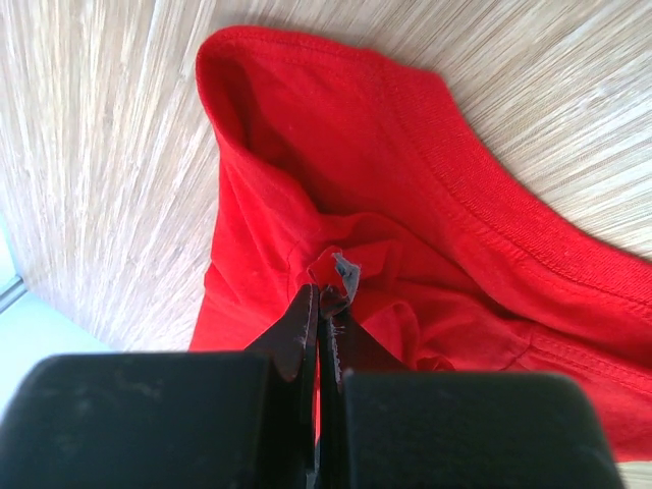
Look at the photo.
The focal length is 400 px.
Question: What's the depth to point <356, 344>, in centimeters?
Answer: 8.9 centimeters

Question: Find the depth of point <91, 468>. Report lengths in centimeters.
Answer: 2.9 centimeters

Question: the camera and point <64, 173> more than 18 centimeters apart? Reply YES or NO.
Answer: YES

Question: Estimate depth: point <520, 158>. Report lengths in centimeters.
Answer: 13.4 centimeters

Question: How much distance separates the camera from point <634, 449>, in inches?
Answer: 7.4 inches

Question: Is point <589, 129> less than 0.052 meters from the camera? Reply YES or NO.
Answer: NO

